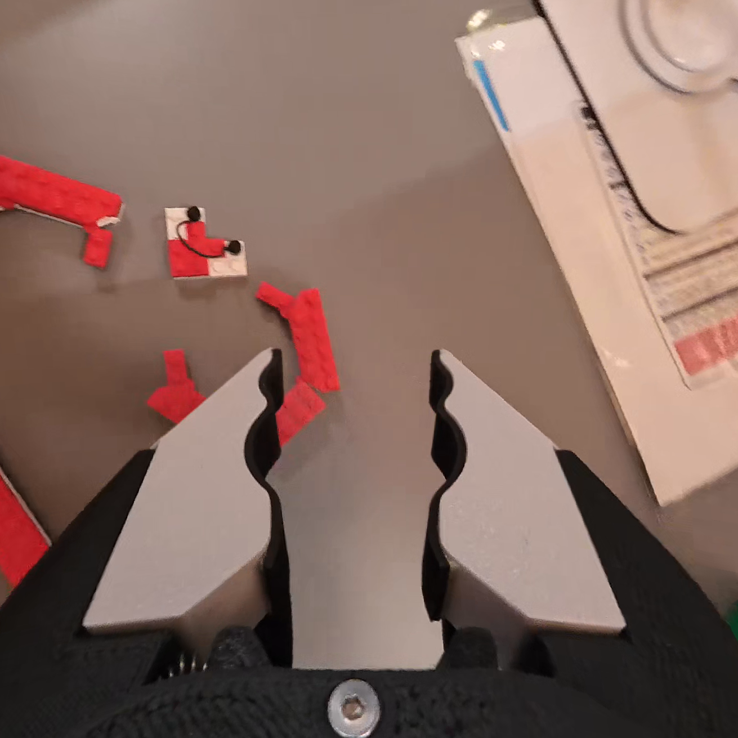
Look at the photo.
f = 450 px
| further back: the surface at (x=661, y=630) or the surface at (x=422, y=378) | the surface at (x=422, y=378) |
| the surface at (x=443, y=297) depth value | 23.7 cm |
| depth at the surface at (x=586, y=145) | 27.2 cm |
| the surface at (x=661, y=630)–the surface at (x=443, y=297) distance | 19.1 cm |
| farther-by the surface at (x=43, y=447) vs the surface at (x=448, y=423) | 8.0 cm |
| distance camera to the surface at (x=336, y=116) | 23.6 cm |
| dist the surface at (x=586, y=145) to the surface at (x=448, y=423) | 24.5 cm |
